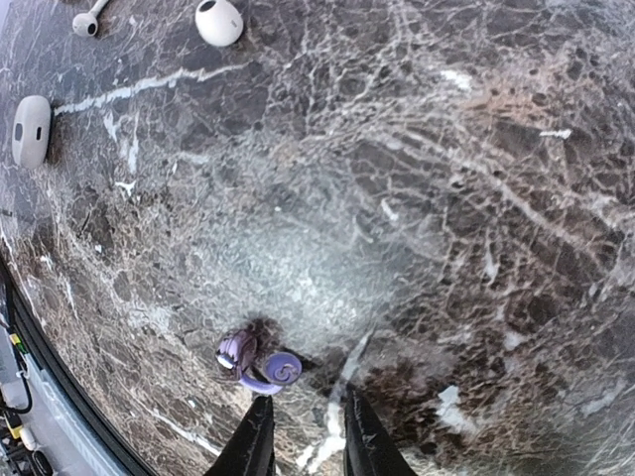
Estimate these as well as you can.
Figure out whether the point at <99, 59> or the point at <396, 170> is nearer the camera.
A) the point at <99, 59> B) the point at <396, 170>
B) the point at <396, 170>
If you measured from the camera, how much farther would the point at <104, 303> be than the point at <251, 395>?
A) 0.045 metres B) 0.029 metres
A) 0.045 metres
I'd like the distance from the camera to the point at <297, 35>.
A) 0.233 metres B) 0.366 metres C) 0.149 metres D) 0.095 metres
D) 0.095 metres
